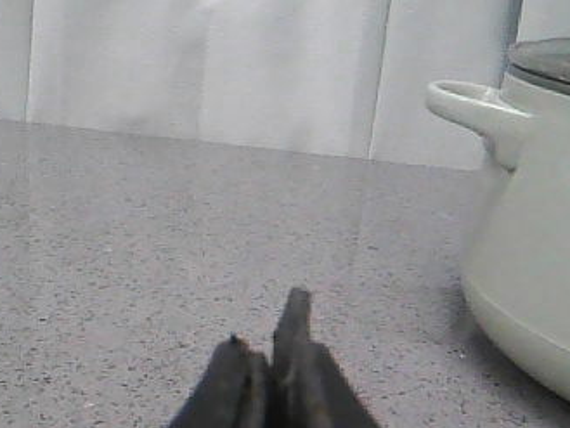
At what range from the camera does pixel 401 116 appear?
774 mm

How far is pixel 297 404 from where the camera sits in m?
0.10

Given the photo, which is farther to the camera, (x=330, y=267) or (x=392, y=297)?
(x=330, y=267)

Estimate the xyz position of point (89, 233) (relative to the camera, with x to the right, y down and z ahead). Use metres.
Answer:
(-0.118, 0.012, 0.513)

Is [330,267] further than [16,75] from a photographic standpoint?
No

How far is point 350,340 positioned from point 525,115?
13.4 centimetres

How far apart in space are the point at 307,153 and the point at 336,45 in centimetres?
10.2

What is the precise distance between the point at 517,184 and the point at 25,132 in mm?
505

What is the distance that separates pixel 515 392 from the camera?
1.227ft

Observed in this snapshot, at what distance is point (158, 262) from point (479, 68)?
405 mm

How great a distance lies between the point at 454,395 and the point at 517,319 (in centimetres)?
4.3

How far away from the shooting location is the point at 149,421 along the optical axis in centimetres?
32.0

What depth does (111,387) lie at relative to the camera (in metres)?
0.34

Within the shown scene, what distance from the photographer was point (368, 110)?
2.533 ft

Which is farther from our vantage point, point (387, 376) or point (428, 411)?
point (387, 376)

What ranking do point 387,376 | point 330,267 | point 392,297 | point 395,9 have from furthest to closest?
point 395,9, point 330,267, point 392,297, point 387,376

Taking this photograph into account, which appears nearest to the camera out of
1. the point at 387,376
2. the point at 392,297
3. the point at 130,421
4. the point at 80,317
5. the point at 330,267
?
the point at 130,421

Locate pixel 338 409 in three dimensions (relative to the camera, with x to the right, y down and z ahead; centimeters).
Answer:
(0.6, 2.2, 9.5)

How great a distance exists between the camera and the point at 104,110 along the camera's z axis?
77.5cm

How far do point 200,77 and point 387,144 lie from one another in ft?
0.60

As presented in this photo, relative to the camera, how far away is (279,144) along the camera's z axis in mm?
786

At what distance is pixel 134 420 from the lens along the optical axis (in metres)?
0.32

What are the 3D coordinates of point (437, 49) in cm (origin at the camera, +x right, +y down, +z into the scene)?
(13.5, -14.6, 75.2)
